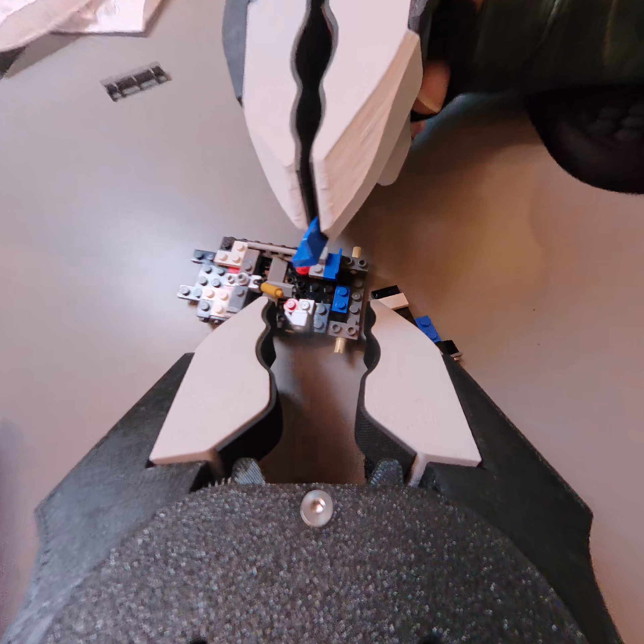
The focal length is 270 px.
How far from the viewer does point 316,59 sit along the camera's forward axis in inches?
3.75

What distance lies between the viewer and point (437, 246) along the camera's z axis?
6.77 inches

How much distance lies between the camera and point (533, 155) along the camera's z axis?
0.195 m

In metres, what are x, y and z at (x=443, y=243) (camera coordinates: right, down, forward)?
(0.078, -0.050, 0.173)

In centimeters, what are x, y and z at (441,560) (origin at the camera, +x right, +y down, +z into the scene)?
(1.9, 3.8, 4.3)

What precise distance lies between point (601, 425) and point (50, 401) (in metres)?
0.284

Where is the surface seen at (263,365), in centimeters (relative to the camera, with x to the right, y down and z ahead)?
(-1.9, 1.4, 8.6)

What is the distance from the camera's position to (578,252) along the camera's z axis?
16.9 centimetres

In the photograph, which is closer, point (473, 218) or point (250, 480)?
point (250, 480)

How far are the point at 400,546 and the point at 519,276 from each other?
17.3cm

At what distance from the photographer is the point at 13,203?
186mm

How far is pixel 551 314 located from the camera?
6.14 inches

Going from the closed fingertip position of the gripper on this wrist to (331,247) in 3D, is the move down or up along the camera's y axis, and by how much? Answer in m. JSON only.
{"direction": "up", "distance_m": 0.038}

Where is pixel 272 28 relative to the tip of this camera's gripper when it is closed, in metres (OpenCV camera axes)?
(-0.016, -0.092, -0.050)

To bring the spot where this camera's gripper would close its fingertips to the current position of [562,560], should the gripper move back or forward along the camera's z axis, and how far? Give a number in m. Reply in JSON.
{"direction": "back", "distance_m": 0.097}

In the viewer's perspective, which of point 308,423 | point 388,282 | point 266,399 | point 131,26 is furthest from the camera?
point 131,26

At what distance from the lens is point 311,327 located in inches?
5.50

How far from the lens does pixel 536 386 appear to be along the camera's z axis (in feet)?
0.469

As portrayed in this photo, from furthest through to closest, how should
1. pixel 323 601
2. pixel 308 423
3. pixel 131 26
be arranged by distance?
pixel 131 26 > pixel 308 423 > pixel 323 601

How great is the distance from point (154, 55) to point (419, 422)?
354 mm

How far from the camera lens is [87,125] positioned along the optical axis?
0.210 m

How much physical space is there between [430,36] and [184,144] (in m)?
0.179

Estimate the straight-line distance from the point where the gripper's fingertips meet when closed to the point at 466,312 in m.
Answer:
0.087

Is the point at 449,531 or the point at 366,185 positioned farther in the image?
the point at 366,185

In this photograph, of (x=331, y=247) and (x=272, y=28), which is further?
(x=331, y=247)

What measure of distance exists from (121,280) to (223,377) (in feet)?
0.439

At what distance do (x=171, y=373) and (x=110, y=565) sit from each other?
0.047m
